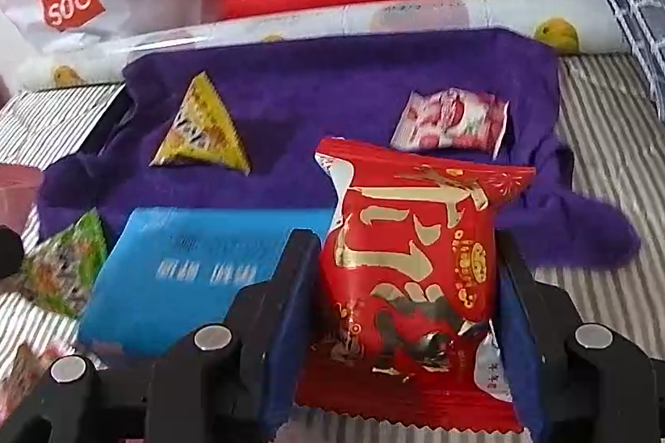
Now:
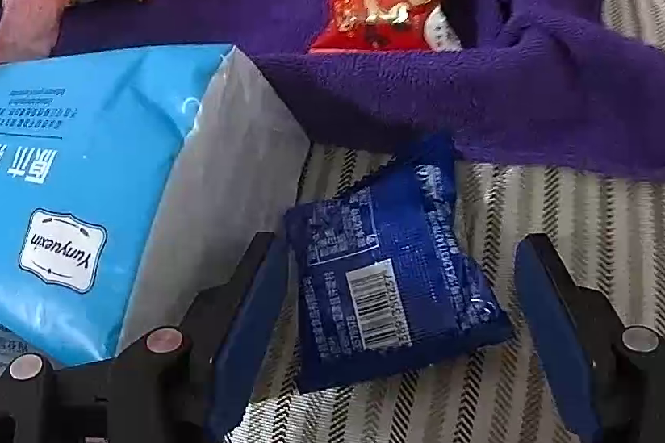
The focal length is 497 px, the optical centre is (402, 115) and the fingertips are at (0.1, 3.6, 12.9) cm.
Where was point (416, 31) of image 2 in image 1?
[474, 204]
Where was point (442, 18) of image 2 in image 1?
[484, 195]
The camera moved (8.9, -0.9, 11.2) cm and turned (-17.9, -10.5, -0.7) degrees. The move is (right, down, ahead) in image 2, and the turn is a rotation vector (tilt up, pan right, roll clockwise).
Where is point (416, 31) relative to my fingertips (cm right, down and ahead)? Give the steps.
Same point in image 1: (474, 204)
Lens distortion: small
Without the rotation = (474, 204) rotated by (17.9, 10.5, 0.7) degrees = (570, 49)
Disparity in x = 570 - 416 = 154 px
Pixels from centre = 570 - 402 = 168 px
Depth = (focal length * move right - pixels from centre * move ahead) / disparity = (497 * 8.9 - 168 * 11.2) / 154 = (4423.3 - 1881.6) / 154 = 2541.7 / 154 = 16.5 cm
Right of the camera = (x - centre x) * depth / focal length = (416 - 402) * 16.5 / 497 = 0.5 cm
Down from the camera = (y - centre y) * depth / focal length = (31 - 115) * 16.5 / 497 = -2.8 cm
Offset = (right, down, depth) - fingertips = (0.5, -2.8, 16.5) - (0.1, 3.6, 12.9) = (0.4, -6.4, 3.6) cm
Would closing now pinch that exact spot? no
